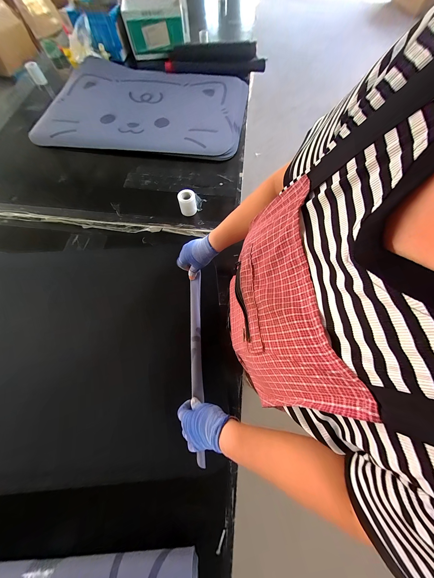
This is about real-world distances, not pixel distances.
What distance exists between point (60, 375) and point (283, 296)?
56.5 cm

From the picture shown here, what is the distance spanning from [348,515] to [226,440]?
0.594 feet

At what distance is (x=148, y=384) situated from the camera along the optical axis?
507mm

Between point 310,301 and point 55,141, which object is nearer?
point 310,301

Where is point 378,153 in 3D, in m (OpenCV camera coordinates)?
(0.136, -0.114, 0.155)

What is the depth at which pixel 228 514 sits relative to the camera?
408 mm

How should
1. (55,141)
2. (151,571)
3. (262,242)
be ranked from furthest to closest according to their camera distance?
1. (55,141)
2. (151,571)
3. (262,242)

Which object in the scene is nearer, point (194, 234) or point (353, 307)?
point (353, 307)

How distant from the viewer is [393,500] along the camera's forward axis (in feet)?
0.551

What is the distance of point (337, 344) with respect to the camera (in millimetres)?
166

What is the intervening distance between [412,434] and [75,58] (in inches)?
81.97

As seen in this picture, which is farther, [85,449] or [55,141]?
[55,141]

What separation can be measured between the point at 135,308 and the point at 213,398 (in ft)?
1.098

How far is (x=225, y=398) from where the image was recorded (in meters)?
0.498

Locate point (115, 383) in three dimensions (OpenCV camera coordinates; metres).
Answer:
(-0.272, 0.252, 0.492)

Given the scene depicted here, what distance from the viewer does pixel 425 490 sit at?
0.132 meters

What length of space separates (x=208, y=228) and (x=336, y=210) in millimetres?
515

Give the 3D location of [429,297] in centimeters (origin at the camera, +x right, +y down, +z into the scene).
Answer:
(13.7, 0.5, 11.8)

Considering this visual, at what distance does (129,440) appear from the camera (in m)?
0.435

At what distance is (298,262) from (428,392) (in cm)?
14.4

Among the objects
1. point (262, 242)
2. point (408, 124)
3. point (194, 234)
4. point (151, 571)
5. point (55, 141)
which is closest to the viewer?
point (408, 124)

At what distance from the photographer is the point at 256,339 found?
0.236 metres

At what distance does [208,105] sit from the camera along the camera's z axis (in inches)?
34.47
